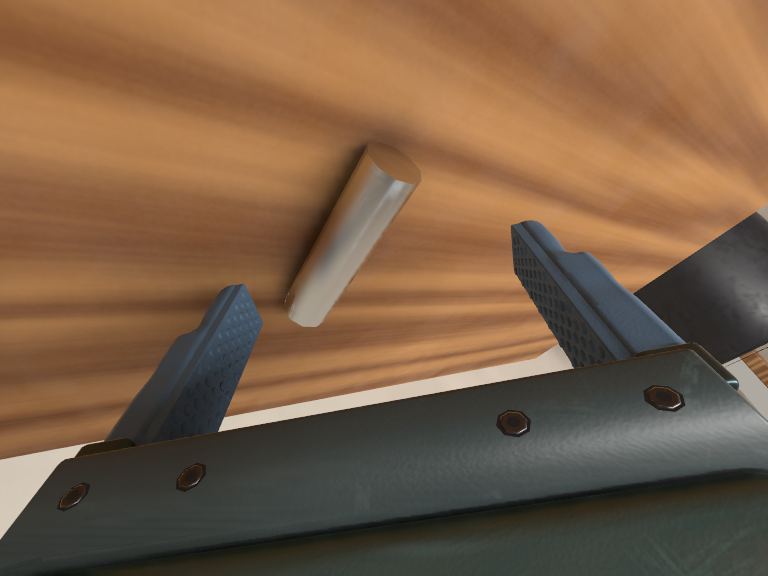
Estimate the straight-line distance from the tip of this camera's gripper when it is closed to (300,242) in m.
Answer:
0.04

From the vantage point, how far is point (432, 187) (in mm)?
173

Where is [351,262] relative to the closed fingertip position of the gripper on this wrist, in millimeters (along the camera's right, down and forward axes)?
(-11, -6, 5)

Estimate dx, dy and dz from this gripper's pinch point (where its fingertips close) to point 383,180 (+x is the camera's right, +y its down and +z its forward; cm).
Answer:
(0.2, -3.1, -2.2)

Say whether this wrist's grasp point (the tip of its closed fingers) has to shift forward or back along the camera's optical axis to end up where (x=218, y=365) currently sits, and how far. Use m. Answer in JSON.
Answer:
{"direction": "back", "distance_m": 0.030}

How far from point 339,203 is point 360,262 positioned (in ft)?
0.08

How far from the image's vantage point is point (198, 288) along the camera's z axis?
168 mm

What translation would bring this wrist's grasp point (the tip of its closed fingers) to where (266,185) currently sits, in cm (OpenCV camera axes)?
(-3.9, -3.1, -1.5)

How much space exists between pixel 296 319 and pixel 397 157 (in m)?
0.09

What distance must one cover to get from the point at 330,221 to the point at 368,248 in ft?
0.06

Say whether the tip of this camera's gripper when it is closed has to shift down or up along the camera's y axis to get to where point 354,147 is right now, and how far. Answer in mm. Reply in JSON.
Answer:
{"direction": "up", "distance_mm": 45}

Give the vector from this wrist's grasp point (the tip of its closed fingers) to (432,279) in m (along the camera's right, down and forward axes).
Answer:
(0.032, -0.001, 0.092)

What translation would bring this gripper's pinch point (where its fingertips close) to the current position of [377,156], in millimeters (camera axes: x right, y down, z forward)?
(0, -40, -20)

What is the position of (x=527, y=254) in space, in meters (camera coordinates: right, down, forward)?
(0.046, -0.011, 0.128)

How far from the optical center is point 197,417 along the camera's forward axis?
107 millimetres

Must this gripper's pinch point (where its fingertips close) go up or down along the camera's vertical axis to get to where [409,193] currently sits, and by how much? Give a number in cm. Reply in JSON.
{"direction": "up", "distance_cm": 2.9}

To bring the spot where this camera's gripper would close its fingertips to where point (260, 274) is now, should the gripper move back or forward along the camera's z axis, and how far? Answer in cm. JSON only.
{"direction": "forward", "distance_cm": 2.3}

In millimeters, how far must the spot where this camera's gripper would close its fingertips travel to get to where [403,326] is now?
140

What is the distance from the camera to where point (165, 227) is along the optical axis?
135 millimetres

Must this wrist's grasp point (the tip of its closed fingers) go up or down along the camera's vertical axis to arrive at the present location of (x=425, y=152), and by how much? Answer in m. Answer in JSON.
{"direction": "up", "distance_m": 0.048}
